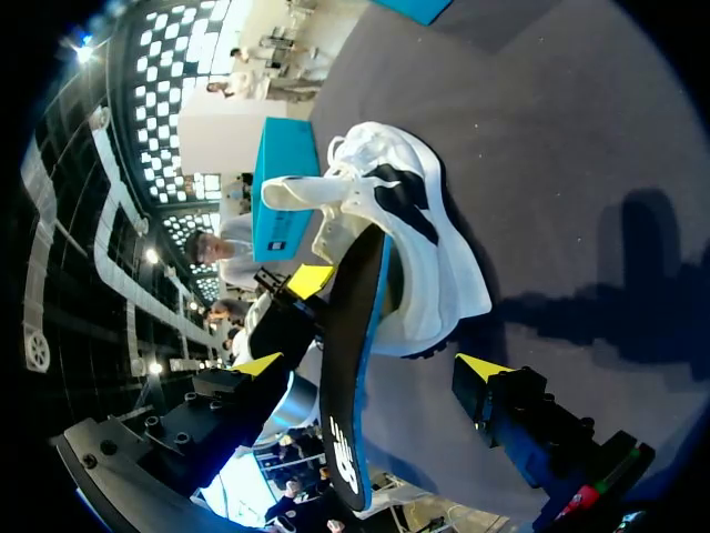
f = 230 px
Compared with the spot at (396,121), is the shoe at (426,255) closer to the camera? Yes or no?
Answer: yes
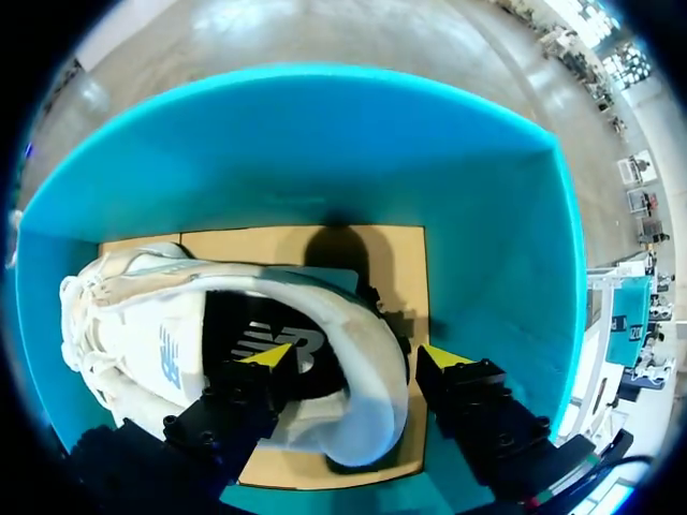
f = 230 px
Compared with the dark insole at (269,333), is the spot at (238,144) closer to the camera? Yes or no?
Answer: yes
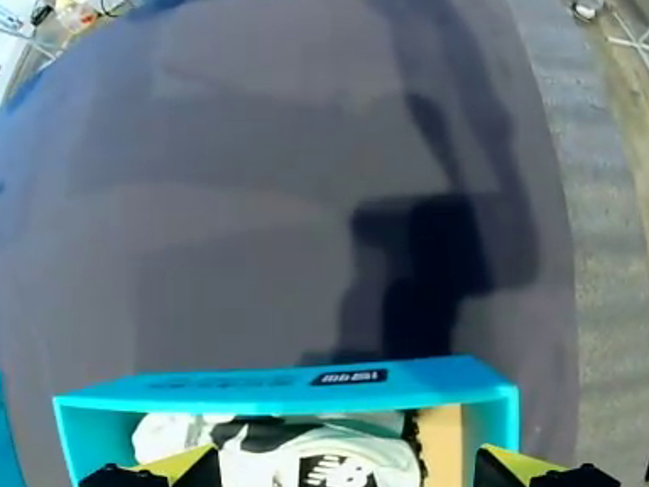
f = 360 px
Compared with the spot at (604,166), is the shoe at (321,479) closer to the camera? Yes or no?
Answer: yes
